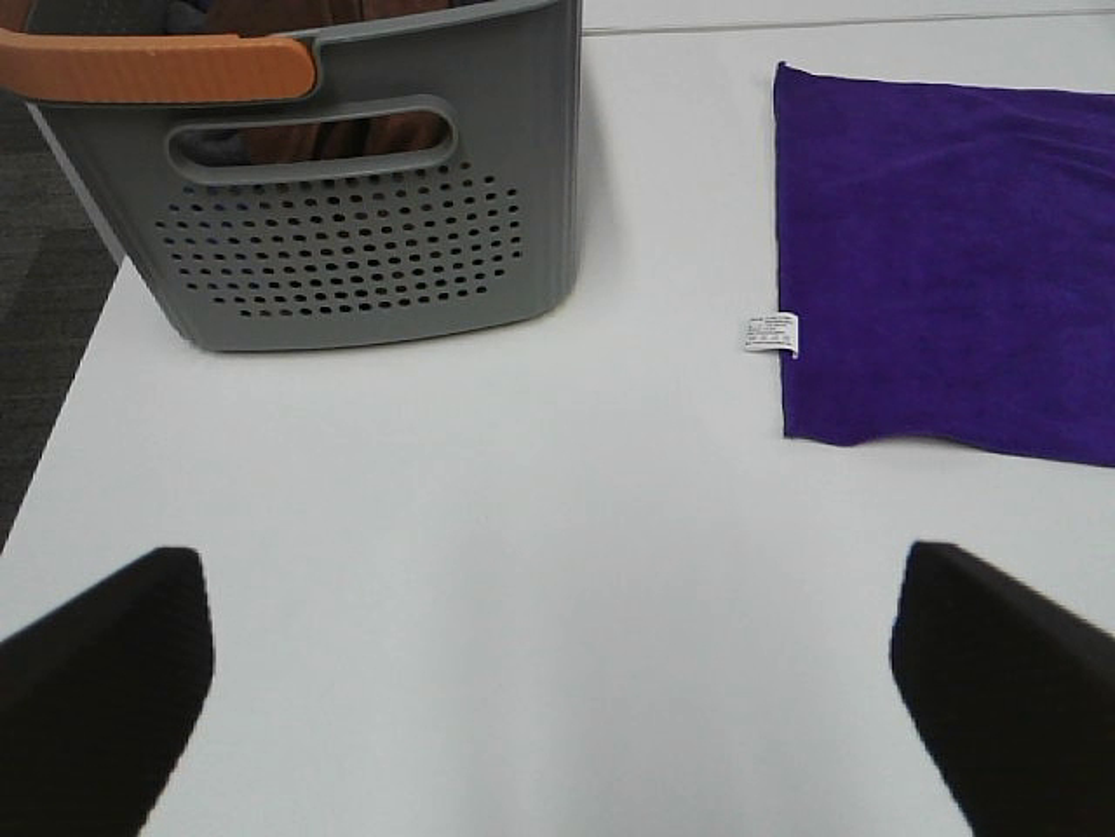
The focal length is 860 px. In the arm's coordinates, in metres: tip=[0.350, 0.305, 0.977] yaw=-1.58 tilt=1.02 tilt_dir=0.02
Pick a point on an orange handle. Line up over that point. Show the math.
Orange handle: at (157, 67)
Spot straight below the gripper: below the image
Error right in the image ≈ -0.154 m
Error up in the image ≈ 0.250 m
Image right, in the arm's axes = (cos(yaw), sin(yaw)) = (cos(-1.58), sin(-1.58)) = (-0.009, -1.000)
Image up, in the arm's axes = (-sin(yaw), cos(yaw)) = (1.000, -0.009)
Move = error right × image right + error up × image up = -0.154 × (-0.009, -1.000) + 0.250 × (1.000, -0.009) = (0.251, 0.152) m
Goal = tip + move = (0.350, 0.305) + (0.251, 0.152) = (0.601, 0.457) m
Distance to move = √(0.251² + 0.152²) = 0.293 m
Lined up before the move (within 0.02 m)? 0.293 ≥ 0.02, so no
